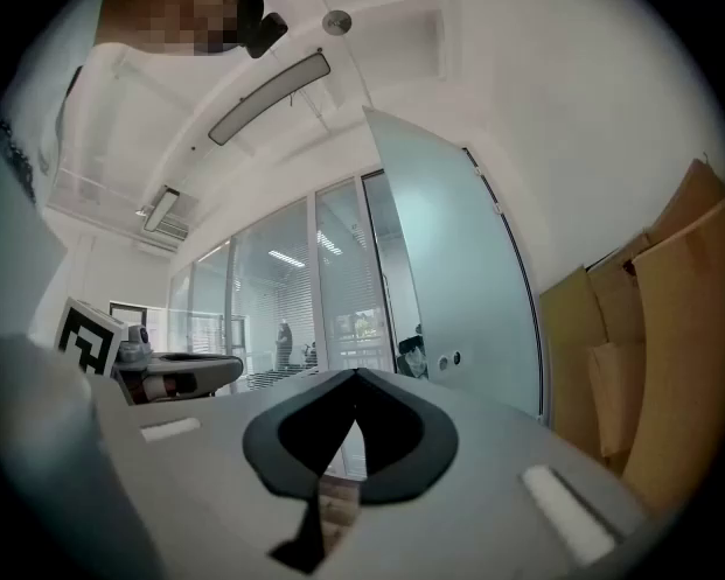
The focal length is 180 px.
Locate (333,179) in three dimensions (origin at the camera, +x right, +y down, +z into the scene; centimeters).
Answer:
(-23.7, -90.2, 127.5)

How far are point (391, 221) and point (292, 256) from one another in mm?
783

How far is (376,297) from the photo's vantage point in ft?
3.420

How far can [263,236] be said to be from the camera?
1453 mm

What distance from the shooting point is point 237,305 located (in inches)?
56.61

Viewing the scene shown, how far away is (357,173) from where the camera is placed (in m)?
1.208

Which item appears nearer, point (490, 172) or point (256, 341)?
point (490, 172)

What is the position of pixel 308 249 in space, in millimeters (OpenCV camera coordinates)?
(-397, -302, 1248)

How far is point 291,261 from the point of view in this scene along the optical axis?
1.287 meters

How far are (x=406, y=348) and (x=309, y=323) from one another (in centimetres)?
64.4

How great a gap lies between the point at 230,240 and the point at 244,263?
1.449 feet

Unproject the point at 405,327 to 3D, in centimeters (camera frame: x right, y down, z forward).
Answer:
(24.6, 21.3, 97.6)

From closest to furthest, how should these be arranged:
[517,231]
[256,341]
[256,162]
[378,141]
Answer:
[378,141], [517,231], [256,341], [256,162]

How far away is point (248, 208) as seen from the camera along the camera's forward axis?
159.5 cm

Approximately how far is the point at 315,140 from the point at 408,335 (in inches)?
78.08

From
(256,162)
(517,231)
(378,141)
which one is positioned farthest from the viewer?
(256,162)

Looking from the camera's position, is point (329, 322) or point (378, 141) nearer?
point (378, 141)

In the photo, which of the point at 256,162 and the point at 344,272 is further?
the point at 256,162

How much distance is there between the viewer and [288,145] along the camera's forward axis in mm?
1557

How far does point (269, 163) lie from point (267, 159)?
0.122 meters

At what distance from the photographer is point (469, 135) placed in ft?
3.137

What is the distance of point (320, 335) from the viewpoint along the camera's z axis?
1103mm

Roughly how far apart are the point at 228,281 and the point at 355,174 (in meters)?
1.581
